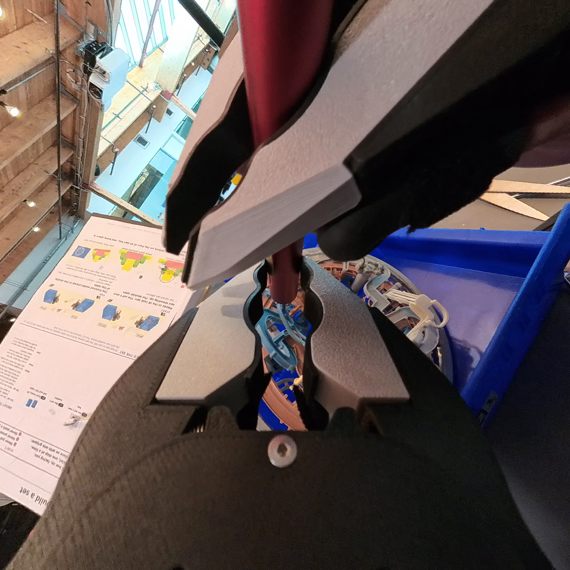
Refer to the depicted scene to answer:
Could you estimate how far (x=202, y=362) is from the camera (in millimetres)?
72

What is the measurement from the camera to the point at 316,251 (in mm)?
254

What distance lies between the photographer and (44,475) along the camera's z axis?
0.311 metres

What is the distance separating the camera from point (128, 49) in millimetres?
4019

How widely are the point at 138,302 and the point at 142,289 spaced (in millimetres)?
24

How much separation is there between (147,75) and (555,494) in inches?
267.04

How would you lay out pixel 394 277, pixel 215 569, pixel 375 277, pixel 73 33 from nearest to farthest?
pixel 215 569 → pixel 375 277 → pixel 394 277 → pixel 73 33

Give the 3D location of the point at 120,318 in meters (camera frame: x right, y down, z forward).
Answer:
(-0.266, 0.054, 0.386)

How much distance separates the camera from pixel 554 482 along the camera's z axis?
0.514 feet

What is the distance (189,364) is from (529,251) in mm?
259

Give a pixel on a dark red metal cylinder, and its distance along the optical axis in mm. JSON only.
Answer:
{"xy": [277, 77], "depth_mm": 54}

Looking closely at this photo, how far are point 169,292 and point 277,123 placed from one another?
0.393 meters

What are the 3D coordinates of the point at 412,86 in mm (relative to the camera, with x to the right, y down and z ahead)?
(23, -36, 43)

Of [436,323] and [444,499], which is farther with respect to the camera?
[436,323]

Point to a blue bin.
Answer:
[508, 308]

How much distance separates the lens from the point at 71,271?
0.442 meters

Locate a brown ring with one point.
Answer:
[277,397]

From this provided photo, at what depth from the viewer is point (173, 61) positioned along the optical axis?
4634 mm

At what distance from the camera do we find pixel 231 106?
7.0cm

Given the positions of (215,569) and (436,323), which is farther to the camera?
(436,323)
